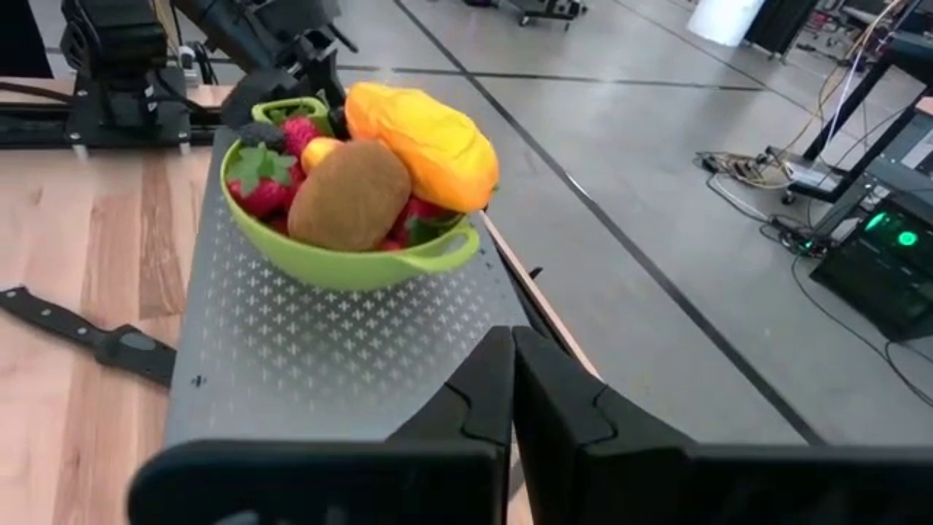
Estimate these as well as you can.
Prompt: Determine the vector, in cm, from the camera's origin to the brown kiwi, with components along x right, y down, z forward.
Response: (-5.8, -3.7, 24.4)

